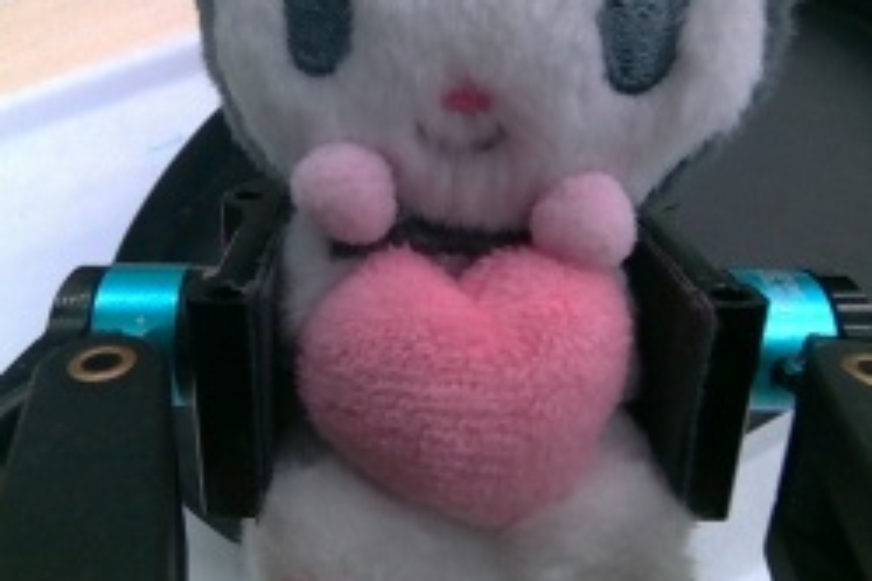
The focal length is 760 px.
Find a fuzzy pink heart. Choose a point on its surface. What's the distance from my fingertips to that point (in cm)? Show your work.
Where the fingertips would meet: pixel (437, 241), depth ≈ 11.2 cm
Fuzzy pink heart: pixel (464, 369), depth ≈ 6.8 cm
Ahead = object depth − fingertip depth = 6.8 − 11.2 = -4.4 cm
Right of the fingertips ≈ -0.2 cm
Down from the fingertips ≈ 0.9 cm
Straight-line distance = √(ahead² + right² + down²) = √((-4.4)² + (-0.2)² + 0.9²) = 4.5 cm
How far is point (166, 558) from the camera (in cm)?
5.0
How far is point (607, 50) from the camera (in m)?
0.062
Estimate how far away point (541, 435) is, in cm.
6.9
